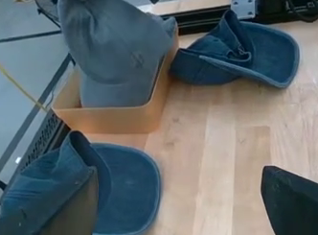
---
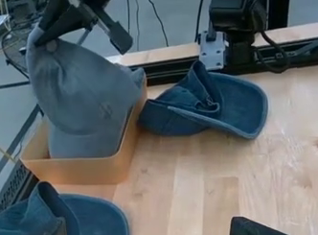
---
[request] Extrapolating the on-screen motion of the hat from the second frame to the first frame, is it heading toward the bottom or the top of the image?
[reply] the top
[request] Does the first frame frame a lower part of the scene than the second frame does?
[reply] yes
